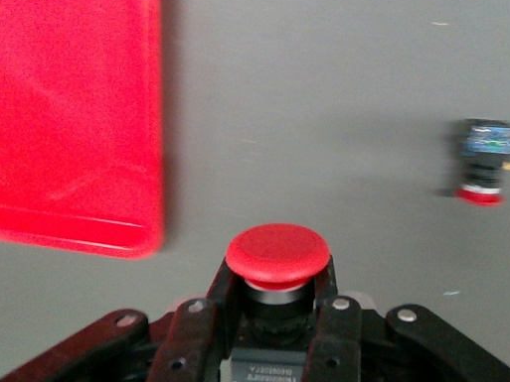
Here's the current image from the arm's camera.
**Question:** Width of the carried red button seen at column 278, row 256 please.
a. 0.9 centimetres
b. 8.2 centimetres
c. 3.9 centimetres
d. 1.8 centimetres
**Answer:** c.

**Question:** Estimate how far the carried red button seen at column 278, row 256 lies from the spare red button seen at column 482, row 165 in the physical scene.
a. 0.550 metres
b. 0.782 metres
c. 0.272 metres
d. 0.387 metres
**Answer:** c.

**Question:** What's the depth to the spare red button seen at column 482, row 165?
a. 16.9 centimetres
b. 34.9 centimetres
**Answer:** b.

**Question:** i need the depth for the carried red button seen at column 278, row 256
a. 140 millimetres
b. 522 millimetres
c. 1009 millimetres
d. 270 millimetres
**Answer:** a.

